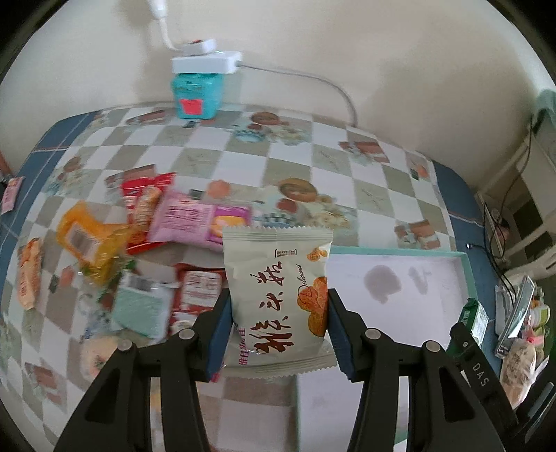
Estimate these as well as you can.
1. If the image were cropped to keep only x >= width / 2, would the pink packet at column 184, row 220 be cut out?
Yes.
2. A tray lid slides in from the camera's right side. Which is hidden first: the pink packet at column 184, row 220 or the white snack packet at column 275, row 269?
The white snack packet.
